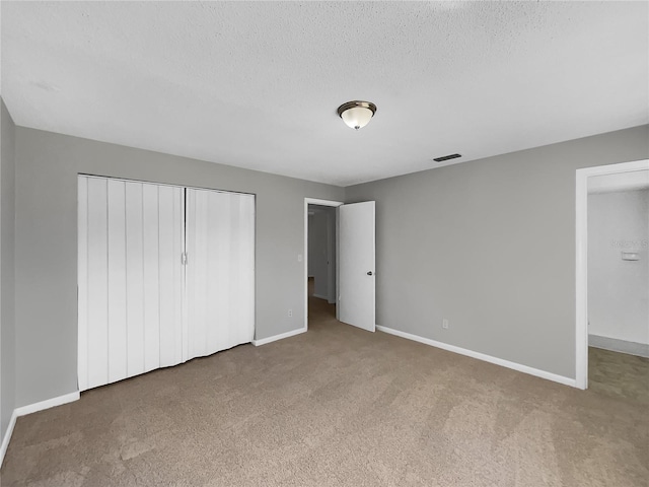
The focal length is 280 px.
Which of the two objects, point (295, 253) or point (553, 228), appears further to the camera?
point (295, 253)

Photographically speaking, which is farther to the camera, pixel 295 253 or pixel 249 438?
pixel 295 253

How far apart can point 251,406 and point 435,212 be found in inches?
123

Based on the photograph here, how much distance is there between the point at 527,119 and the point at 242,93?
7.22ft

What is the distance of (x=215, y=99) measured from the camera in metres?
1.90

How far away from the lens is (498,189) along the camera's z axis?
10.5ft

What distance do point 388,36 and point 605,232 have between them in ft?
14.2

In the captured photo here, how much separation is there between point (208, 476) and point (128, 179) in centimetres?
268

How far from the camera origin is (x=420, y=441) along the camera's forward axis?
1979mm

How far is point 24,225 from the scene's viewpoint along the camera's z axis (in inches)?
89.9

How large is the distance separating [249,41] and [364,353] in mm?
3349

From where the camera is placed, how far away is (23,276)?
227 centimetres

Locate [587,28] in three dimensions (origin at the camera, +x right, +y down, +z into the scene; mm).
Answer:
(1205, -982, 1277)

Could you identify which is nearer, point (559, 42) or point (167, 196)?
point (559, 42)

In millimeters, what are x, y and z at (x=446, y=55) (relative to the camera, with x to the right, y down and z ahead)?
(635, -977, 1449)

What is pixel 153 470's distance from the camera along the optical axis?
5.70 ft

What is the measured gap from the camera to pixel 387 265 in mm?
4359

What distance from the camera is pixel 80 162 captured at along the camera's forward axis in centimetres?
256

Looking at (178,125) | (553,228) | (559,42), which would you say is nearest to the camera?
(559,42)

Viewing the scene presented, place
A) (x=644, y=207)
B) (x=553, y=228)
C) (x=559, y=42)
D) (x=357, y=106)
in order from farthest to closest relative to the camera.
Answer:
1. (x=644, y=207)
2. (x=553, y=228)
3. (x=357, y=106)
4. (x=559, y=42)

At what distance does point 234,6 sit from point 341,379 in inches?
118

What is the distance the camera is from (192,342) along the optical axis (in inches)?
132

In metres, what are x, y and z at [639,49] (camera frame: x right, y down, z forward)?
(1.59, -0.98, 1.41)
